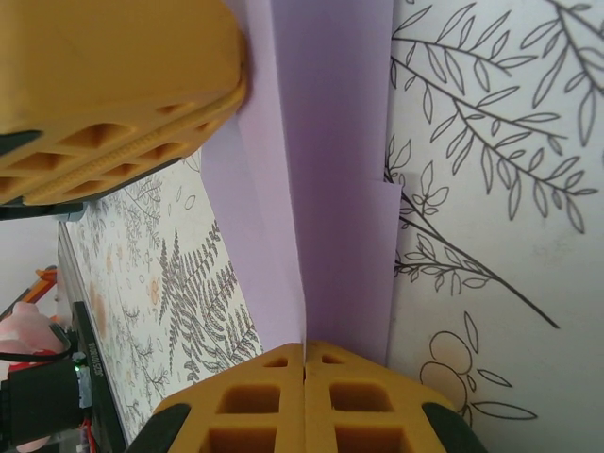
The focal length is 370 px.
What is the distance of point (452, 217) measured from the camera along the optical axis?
70mm

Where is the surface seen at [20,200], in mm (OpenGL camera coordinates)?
(-66, 6, -87)

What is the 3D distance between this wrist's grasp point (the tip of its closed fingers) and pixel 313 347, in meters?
0.009

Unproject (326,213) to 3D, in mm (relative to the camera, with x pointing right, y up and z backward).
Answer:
(5, 3, -85)

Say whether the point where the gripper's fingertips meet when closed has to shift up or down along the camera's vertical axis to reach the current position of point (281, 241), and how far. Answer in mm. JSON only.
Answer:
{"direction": "up", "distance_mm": 30}

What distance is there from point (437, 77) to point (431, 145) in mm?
13

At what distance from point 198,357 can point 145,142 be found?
118 millimetres

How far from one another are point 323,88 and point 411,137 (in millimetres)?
22

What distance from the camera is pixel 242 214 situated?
12.5cm

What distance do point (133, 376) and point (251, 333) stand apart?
17.4 cm

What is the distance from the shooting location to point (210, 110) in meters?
0.075

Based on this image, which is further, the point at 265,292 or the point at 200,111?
the point at 265,292

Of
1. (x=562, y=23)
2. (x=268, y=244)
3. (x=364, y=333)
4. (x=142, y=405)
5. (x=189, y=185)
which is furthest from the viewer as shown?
(x=142, y=405)

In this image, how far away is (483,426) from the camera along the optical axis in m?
0.067

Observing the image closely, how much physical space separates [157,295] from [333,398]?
16.2cm

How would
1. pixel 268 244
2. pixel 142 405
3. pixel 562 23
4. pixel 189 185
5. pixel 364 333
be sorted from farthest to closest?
pixel 142 405, pixel 189 185, pixel 268 244, pixel 364 333, pixel 562 23

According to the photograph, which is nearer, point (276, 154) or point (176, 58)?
point (176, 58)

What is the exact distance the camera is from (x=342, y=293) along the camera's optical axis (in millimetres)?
86

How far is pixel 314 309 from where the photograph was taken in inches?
3.49

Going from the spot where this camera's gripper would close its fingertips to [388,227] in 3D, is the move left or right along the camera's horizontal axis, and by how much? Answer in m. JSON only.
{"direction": "right", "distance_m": 0.018}

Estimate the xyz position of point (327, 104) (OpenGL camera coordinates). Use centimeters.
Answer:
(0.5, 2.6, -8.1)

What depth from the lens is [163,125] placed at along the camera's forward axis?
0.074m

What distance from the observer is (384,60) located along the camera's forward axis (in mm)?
78

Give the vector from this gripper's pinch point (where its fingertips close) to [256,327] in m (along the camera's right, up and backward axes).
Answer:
(-0.016, 0.000, -0.030)

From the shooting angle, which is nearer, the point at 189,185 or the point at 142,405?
the point at 189,185

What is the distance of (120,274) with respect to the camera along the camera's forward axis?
0.894ft

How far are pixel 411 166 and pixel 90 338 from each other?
1.287ft
